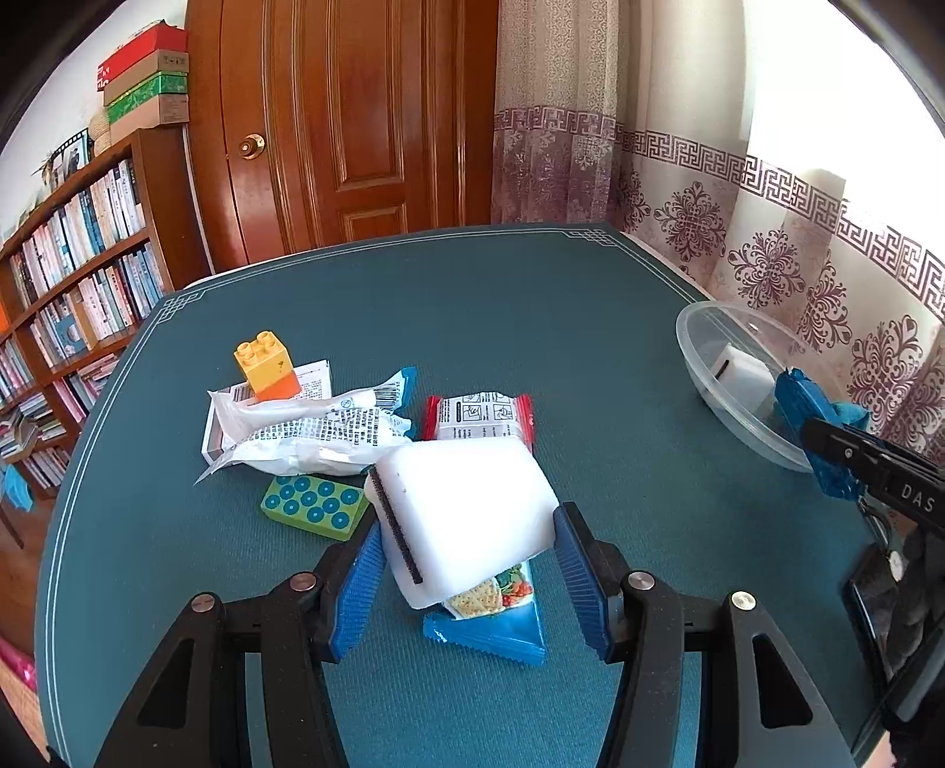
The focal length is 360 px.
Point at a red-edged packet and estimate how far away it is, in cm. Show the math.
Position in the image: (480, 417)
Edge pixels: (425, 411), (533, 422)
Size in pixels = √((533 − 425)² + (422 − 411)²) = 109 px
Physical size ≈ 7.0 cm
Depth = focal length × physical size ÷ size in pixels = 360 × 7.0 ÷ 109 = 23.1 cm
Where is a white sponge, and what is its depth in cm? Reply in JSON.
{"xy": [467, 508], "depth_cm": 10.3}
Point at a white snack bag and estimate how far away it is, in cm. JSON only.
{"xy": [313, 435], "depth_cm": 18.2}
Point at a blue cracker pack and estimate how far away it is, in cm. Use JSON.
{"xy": [491, 621], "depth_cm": 14.5}
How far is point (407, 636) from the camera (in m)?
0.15
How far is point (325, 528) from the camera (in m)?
0.18
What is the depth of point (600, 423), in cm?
24.7
